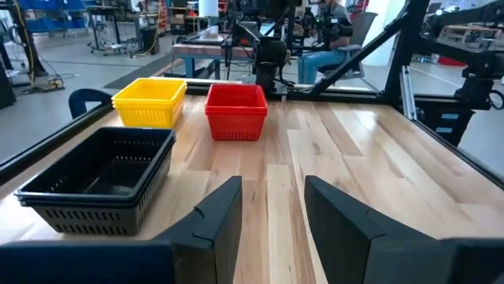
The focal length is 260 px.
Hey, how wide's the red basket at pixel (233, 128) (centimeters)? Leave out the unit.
10.7

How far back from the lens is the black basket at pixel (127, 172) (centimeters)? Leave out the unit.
36.6

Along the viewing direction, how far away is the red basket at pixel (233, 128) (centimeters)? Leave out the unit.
47.5

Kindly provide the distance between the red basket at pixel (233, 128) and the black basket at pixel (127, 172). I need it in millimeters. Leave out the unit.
194

